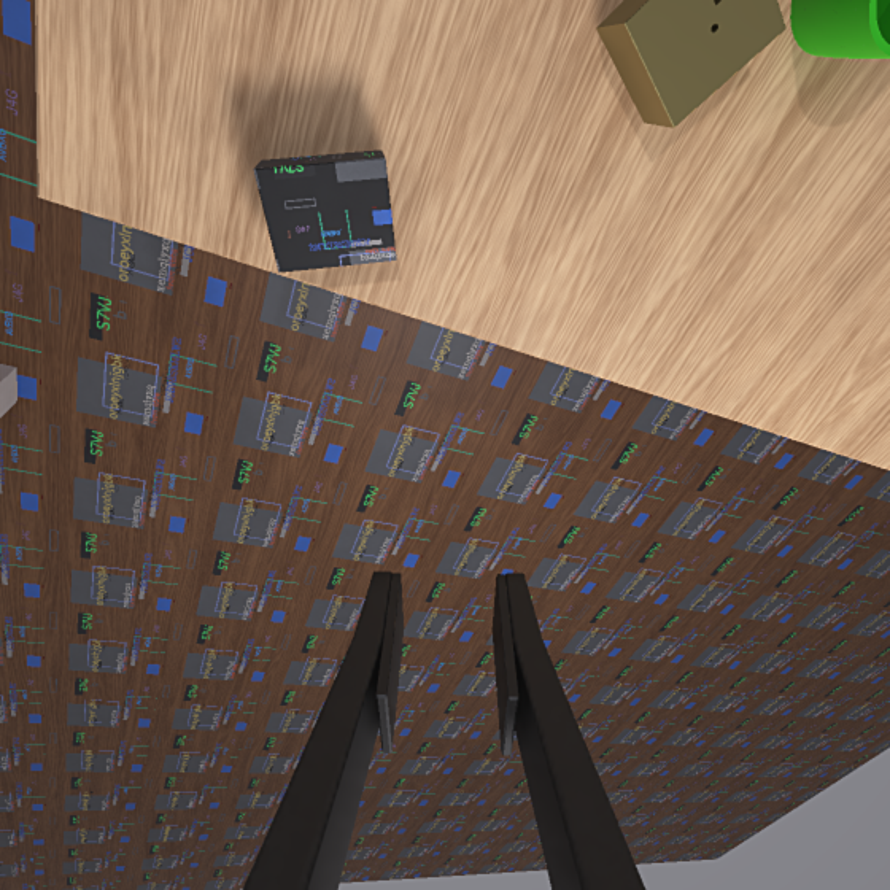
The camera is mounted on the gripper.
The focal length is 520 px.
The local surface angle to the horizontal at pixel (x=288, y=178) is 0°.
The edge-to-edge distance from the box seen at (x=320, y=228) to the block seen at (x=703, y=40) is 6.1 inches.
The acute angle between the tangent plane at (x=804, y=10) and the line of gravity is 3°.
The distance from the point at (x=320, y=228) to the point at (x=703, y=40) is 10.1 inches.
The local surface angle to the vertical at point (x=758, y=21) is 90°.
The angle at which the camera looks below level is 53°.
